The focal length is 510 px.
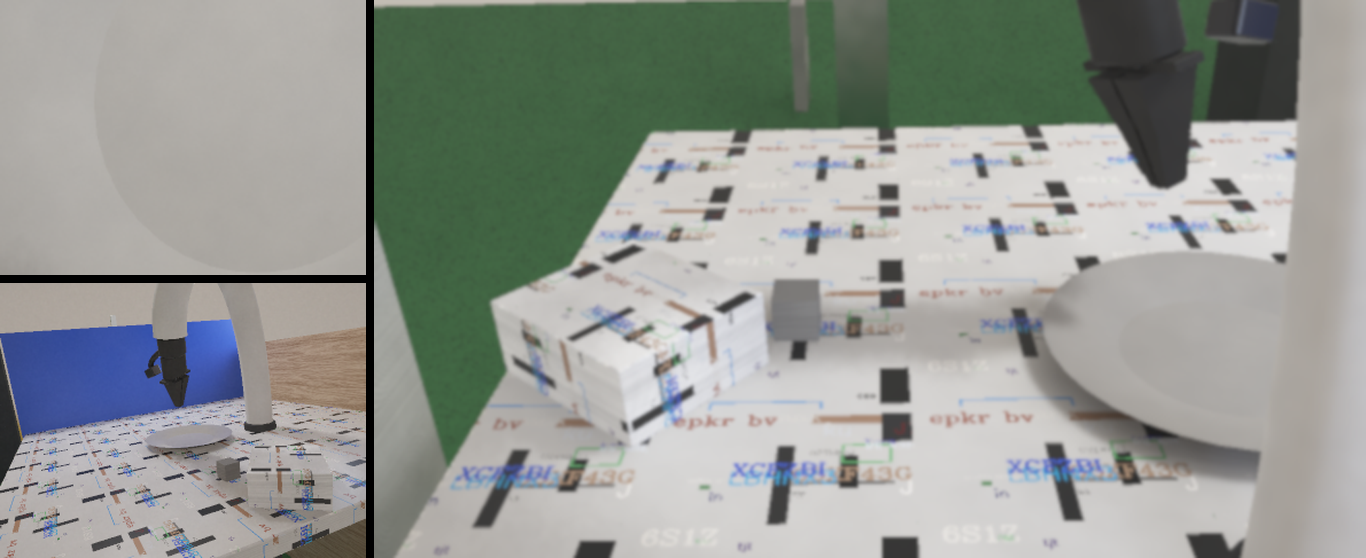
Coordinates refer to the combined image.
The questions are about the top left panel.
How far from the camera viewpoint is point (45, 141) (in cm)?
17.1

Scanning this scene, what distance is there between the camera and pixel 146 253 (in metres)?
0.189

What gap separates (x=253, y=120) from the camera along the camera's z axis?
7.38 inches

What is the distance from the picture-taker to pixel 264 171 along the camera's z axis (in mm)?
192

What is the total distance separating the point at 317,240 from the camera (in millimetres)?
202

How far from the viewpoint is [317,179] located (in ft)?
0.645

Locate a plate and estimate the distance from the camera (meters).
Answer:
[243, 92], 0.185 meters
